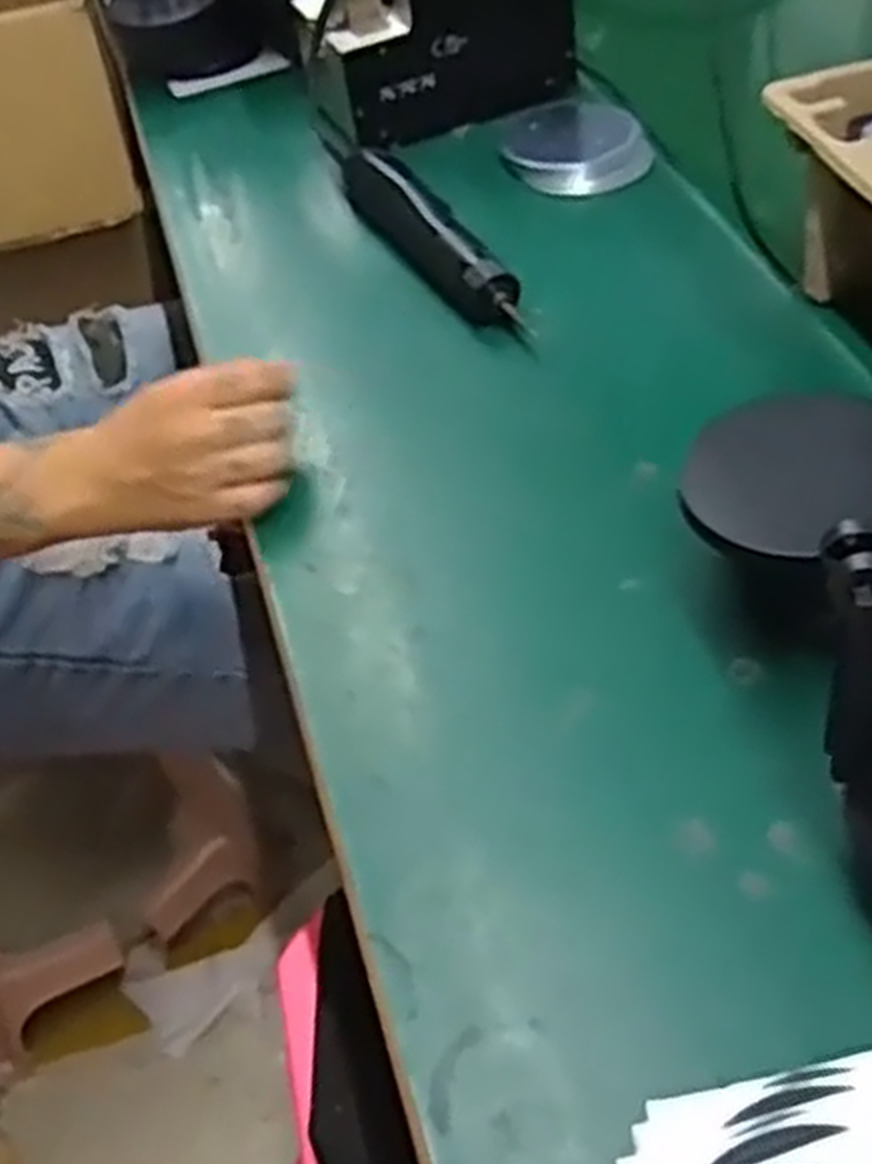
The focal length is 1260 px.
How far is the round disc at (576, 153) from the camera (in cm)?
89.4
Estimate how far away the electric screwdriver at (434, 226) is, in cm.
82.1
